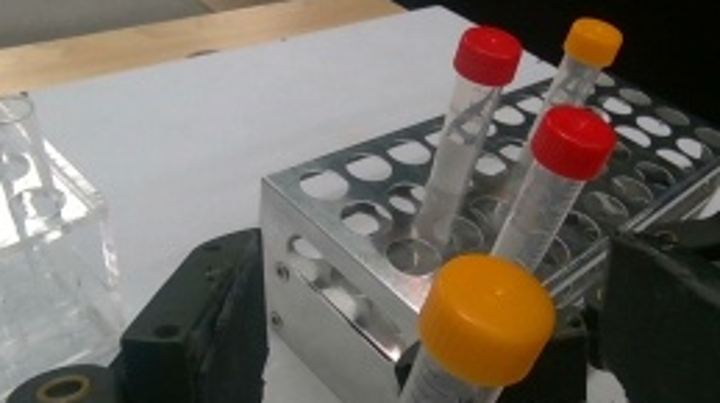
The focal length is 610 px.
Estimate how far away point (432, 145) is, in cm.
26.2
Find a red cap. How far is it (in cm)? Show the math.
Location: (487, 48)
Endpoints: (458, 46), (516, 66)
Apparent size = sqrt((516 - 458)^2 + (66 - 46)^2) = 61 px
True size ≈ 2.0 cm
Distance from the camera = focal length * true size / apparent size = 610 * 2.0 / 61 = 20.0 cm
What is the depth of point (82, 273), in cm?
21.3
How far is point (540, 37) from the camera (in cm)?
113.7
